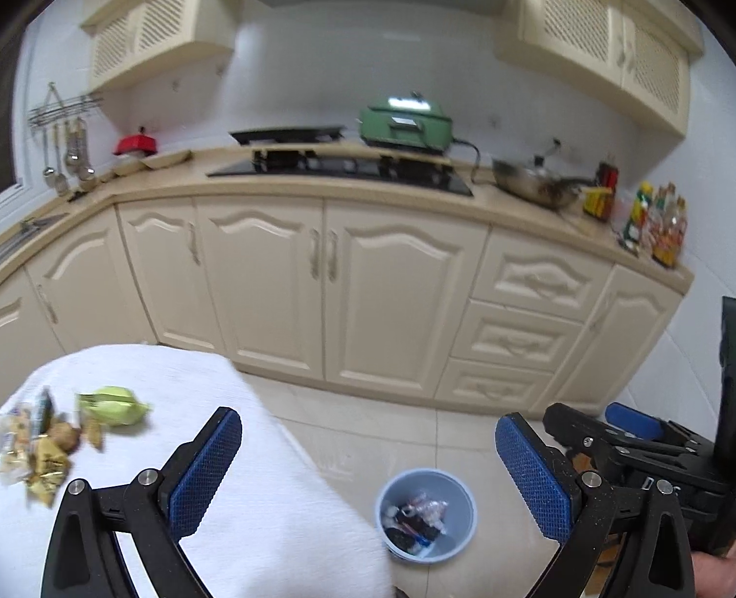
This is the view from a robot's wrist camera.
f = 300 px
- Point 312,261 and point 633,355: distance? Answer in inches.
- My estimate is 46.8 inches.
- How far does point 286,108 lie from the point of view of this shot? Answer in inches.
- Point 286,108 sits about 44.1 inches away.
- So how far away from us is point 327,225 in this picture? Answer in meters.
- Roughly 0.789 meters.
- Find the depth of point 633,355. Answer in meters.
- I'd say 0.850 meters.
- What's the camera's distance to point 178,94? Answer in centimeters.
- 107.0 centimeters, roughly.
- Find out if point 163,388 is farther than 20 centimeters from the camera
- Yes.
